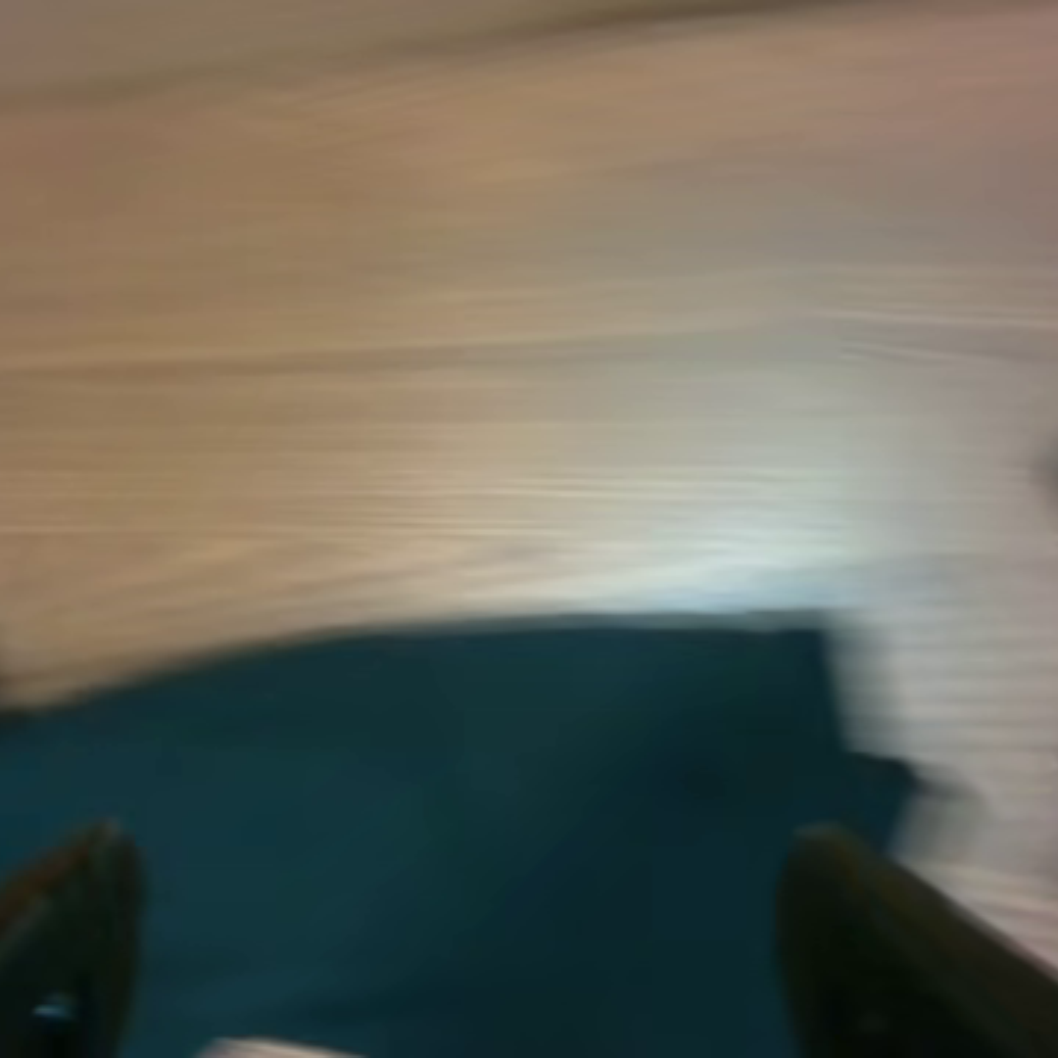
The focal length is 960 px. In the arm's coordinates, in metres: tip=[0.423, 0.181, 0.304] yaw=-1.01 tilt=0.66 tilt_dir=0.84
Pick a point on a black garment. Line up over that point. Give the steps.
Black garment: at (318, 809)
Spot straight below the gripper: (618, 756)
Error right in the picture ≈ -0.129 m
Error up in the picture ≈ -0.024 m
Picture right, in the arm's axes = (cos(yaw), sin(yaw)) = (cos(-1.01), sin(-1.01)) = (0.532, -0.847)
Picture up, in the arm's axes = (-sin(yaw), cos(yaw)) = (0.847, 0.532)
Move = error right × picture right + error up × picture up = -0.129 × (0.532, -0.847) + (-0.024) × (0.847, 0.532) = (-0.089, 0.096) m
Goal = tip + move = (0.423, 0.181) + (-0.089, 0.096) = (0.334, 0.277) m
Length of the move = √((-0.089)² + 0.096²) = 0.131 m
Lined up before the move (within 0.02 m)? 0.131 ≥ 0.02, so no
